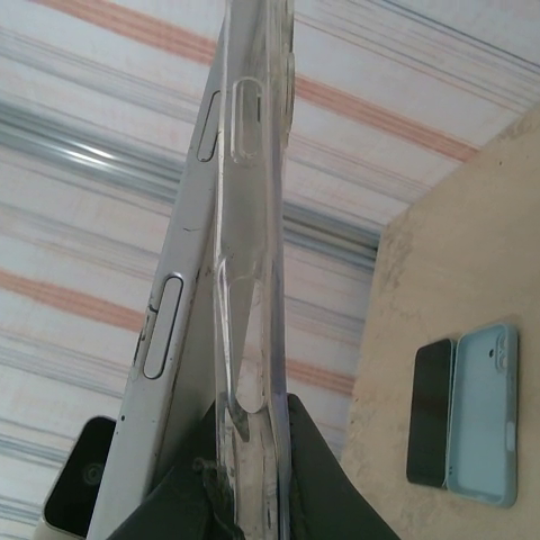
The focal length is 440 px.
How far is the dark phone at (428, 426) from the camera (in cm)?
44.6
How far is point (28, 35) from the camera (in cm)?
57.5
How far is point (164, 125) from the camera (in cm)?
68.0
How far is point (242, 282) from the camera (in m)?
0.077
